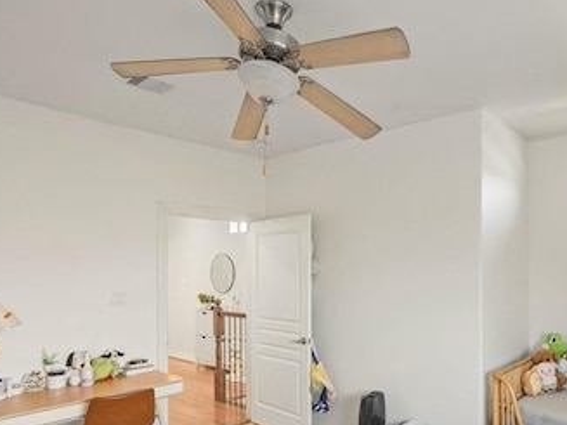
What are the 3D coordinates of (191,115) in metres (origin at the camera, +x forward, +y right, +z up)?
(3.51, -0.62, 0.67)

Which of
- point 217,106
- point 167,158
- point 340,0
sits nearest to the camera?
point 340,0

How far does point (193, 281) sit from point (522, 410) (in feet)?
18.2

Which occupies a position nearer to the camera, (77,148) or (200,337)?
(77,148)

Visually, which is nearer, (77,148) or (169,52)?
(169,52)

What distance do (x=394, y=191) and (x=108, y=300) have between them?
7.80 ft

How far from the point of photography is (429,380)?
9.90ft

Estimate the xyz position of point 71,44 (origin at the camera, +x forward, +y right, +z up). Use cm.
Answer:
(256, -101, 81)

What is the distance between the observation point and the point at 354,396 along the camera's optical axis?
354 cm

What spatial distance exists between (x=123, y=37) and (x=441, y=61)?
1600mm

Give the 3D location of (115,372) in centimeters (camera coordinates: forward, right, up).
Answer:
(340, -121, -121)

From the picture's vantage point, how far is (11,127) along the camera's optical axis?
3358mm

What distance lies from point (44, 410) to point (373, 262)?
7.88ft

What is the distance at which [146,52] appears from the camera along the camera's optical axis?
255 centimetres

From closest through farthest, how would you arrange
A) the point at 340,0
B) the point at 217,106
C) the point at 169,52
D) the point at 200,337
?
1. the point at 340,0
2. the point at 169,52
3. the point at 217,106
4. the point at 200,337

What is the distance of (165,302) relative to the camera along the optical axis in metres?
3.88

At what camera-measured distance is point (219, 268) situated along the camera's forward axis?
22.1ft

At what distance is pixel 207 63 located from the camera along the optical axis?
1.83 meters

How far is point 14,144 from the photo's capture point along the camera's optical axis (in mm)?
3361

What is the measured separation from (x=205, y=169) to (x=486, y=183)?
2.48 meters

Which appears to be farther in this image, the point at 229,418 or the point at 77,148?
the point at 229,418

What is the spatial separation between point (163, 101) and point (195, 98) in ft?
0.80

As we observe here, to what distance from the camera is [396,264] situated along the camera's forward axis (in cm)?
337
